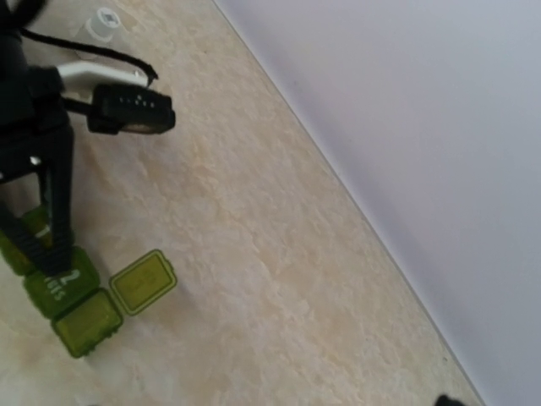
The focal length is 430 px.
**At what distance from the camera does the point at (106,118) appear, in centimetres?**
24.8 centimetres

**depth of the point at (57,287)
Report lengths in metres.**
0.226 metres

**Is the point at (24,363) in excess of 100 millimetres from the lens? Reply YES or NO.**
YES

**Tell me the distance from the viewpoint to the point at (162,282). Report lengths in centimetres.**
27.0 centimetres

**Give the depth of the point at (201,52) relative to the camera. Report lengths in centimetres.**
52.8 centimetres

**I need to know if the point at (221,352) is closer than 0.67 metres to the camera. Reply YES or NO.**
YES

